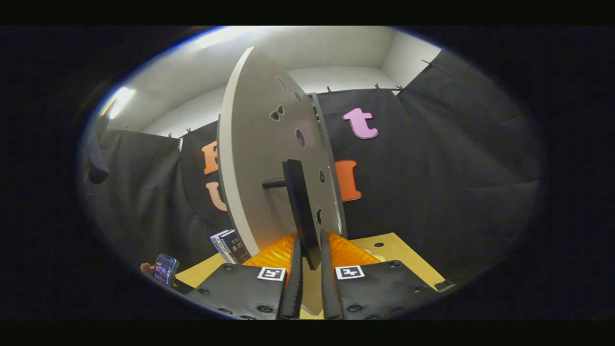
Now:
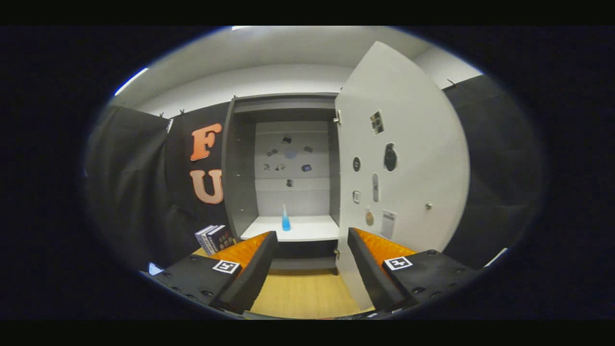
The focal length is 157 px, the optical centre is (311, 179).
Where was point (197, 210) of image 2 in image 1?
[216, 218]
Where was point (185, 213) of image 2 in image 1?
[206, 222]
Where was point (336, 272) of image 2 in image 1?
hidden
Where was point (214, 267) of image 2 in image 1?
on the gripper
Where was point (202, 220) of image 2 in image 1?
[219, 227]
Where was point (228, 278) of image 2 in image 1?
on the gripper
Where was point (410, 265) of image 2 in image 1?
on the gripper
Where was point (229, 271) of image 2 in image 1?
on the gripper
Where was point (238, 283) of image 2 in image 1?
on the gripper
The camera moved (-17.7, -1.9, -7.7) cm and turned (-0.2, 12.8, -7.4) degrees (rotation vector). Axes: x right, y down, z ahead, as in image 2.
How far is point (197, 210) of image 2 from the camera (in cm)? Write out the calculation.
Match in image 1: (216, 218)
Lens distortion: too large to triangulate
Depth by eye ≈ 99.0 cm
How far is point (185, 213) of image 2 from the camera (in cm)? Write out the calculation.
Match in image 1: (206, 222)
Lens distortion: too large to triangulate
Depth by eye ≈ 94.6 cm
